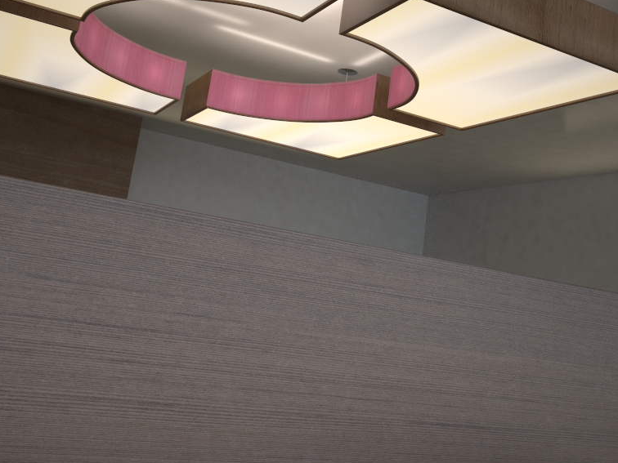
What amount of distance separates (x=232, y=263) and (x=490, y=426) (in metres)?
0.61

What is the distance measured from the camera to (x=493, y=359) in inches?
56.4

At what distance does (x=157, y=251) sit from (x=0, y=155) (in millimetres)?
5939

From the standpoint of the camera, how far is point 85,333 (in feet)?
3.55

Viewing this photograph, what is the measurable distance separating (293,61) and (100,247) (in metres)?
3.90

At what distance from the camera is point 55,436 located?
1061 mm

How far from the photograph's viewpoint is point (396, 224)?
8997 millimetres

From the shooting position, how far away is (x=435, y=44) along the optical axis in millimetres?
2640

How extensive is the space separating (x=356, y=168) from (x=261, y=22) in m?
4.07

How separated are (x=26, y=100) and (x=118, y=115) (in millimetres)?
852

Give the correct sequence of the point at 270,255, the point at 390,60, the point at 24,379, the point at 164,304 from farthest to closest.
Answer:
1. the point at 390,60
2. the point at 270,255
3. the point at 164,304
4. the point at 24,379

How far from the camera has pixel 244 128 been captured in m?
4.39

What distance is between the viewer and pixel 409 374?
4.41 feet

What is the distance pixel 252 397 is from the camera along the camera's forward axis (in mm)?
1200

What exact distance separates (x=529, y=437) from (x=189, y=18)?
11.4 ft

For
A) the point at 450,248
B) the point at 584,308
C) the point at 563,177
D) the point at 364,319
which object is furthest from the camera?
the point at 450,248

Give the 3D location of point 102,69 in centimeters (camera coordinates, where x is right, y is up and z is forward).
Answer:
(-103, 80, 353)

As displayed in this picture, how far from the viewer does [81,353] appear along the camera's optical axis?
3.54ft

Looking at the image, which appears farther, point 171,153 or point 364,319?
point 171,153

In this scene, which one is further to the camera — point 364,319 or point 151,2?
point 151,2

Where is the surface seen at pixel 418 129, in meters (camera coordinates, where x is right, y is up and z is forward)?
(0.59, 0.55, 3.87)

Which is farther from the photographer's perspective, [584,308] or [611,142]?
[611,142]

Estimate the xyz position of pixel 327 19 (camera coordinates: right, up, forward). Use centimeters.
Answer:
(11, 121, 401)
